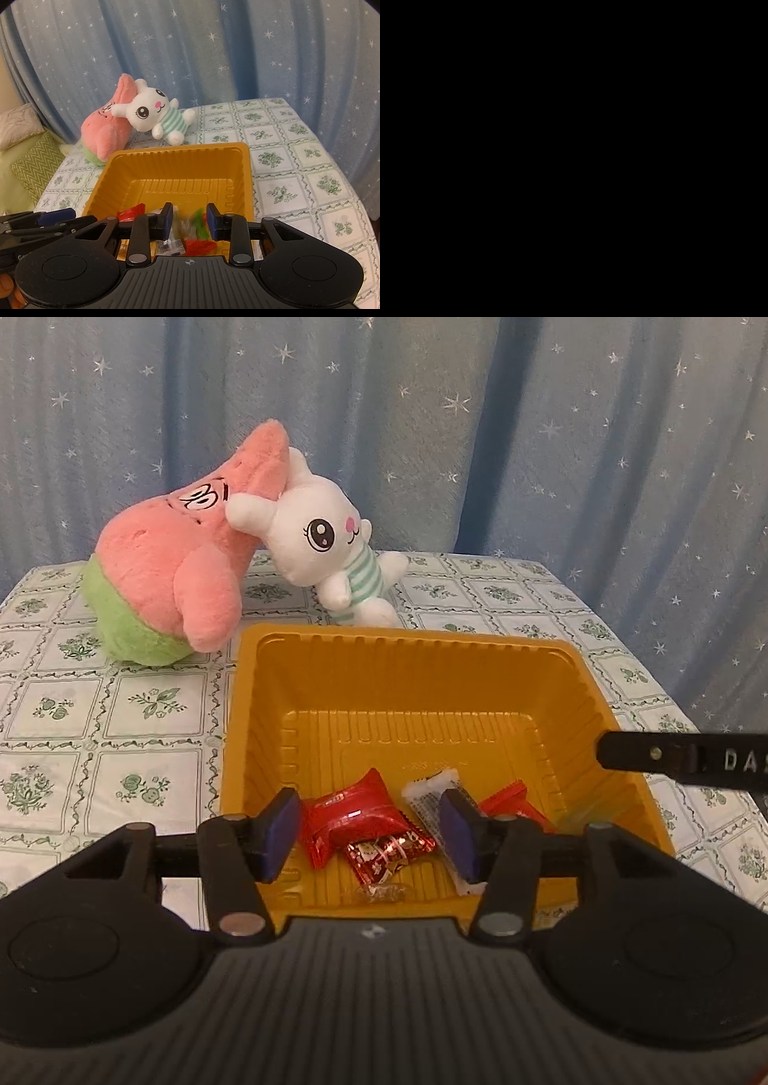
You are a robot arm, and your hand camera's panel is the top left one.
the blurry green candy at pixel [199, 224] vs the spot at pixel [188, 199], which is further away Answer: the spot at pixel [188, 199]
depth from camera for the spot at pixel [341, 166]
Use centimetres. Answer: 59.1 centimetres
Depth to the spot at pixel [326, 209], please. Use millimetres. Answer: 225 millimetres
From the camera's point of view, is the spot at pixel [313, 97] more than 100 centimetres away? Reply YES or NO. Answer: NO
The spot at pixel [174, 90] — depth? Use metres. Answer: 0.645 metres
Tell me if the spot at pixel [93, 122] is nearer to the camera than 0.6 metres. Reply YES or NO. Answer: YES
